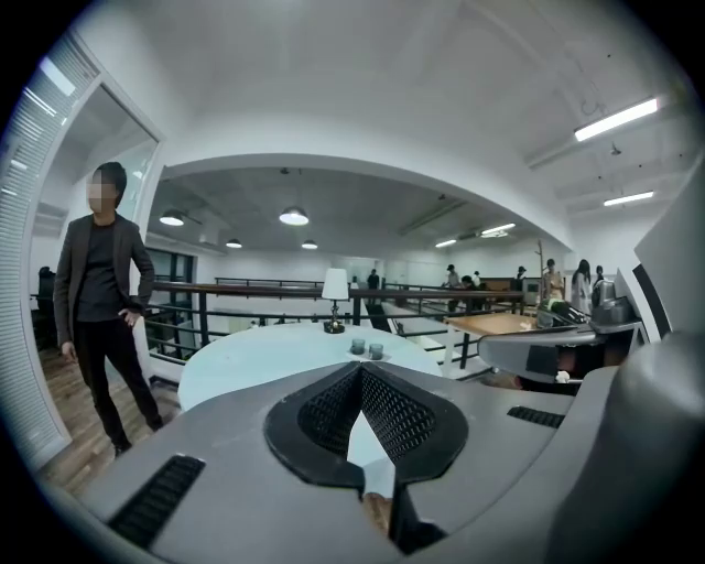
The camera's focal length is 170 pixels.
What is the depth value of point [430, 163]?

The z-distance from the camera to point [430, 163] is 144.0 cm.

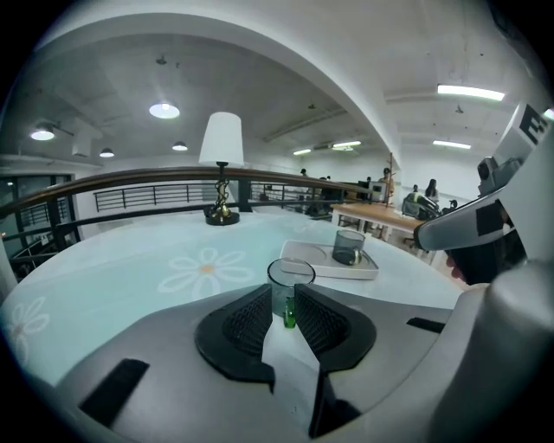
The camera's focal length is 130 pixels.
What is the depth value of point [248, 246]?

The z-distance from the camera to point [248, 246] is 29.3 cm.

